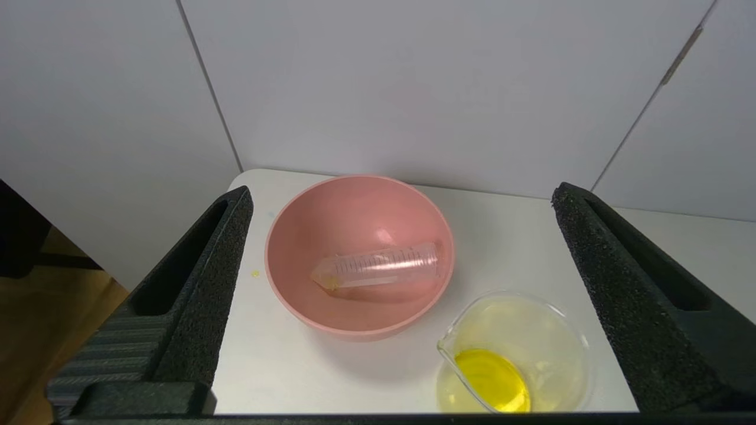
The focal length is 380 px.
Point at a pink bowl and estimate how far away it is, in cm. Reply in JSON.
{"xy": [361, 213], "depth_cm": 36.8}
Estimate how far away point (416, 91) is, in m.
0.343
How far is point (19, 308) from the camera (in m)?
1.129
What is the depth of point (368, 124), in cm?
38.1
